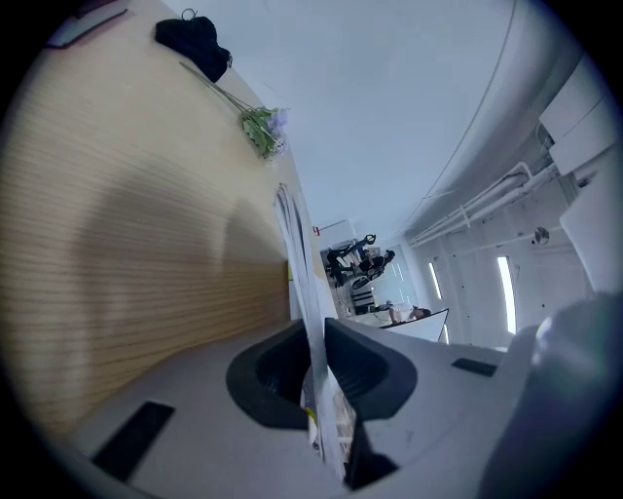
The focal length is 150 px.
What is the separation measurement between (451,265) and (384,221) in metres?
3.539

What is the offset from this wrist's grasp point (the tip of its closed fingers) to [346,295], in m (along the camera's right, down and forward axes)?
(0.847, 1.327, 3.909)

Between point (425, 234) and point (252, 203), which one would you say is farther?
point (425, 234)

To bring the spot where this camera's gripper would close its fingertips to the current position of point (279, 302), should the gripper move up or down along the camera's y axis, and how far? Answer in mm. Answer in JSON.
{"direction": "down", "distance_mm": 32}

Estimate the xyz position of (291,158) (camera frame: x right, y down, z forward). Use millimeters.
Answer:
(-108, -395, 586)

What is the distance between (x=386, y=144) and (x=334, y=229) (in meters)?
1.397

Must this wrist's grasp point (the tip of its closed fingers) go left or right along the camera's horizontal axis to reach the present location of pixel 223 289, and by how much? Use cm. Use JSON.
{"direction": "left", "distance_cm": 10.4}

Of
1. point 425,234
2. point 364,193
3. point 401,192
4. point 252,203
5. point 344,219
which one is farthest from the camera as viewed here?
point 425,234

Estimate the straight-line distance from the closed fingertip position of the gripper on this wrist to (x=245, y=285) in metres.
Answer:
0.109

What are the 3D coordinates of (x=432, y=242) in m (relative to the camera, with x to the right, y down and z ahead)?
(3.988, -0.180, 4.248)

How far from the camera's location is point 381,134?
0.762m

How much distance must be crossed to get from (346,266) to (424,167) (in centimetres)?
164.2

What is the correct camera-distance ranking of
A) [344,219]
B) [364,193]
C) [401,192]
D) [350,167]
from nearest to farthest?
[350,167] < [364,193] < [401,192] < [344,219]

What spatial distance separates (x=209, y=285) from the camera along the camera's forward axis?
122 millimetres

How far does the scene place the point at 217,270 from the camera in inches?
5.35

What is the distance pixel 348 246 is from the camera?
93.91 inches

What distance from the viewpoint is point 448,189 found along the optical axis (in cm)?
187.0

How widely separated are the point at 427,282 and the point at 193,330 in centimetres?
608.9

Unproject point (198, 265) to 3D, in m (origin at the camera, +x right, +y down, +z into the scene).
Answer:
(-0.112, 0.017, 0.116)

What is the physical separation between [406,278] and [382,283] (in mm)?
892

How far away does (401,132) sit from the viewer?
75.5cm

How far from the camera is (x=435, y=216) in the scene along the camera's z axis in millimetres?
3501

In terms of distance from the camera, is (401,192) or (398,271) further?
(398,271)

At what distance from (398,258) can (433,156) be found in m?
4.394

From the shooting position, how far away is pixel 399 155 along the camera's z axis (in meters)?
1.002

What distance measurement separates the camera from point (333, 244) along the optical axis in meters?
2.191

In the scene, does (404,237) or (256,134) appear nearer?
(256,134)
